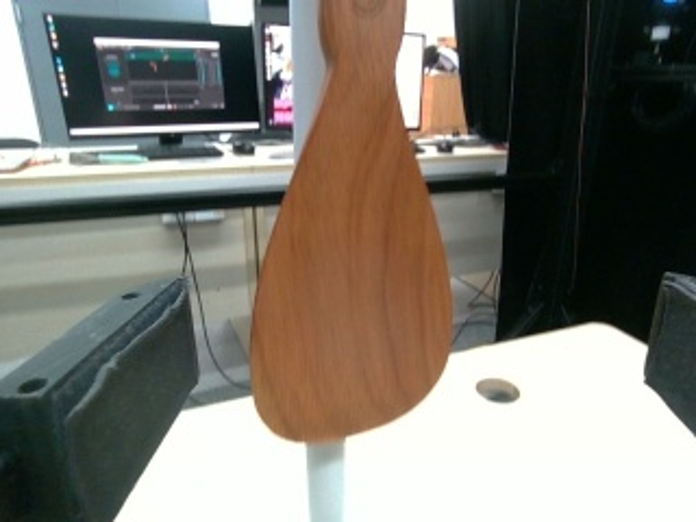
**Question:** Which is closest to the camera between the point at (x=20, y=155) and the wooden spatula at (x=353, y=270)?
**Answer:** The wooden spatula at (x=353, y=270)

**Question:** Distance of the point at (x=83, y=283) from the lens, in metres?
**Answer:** 1.37 m

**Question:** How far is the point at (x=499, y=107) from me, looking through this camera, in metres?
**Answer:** 2.14 m

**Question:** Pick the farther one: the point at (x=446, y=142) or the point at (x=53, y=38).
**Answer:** The point at (x=446, y=142)

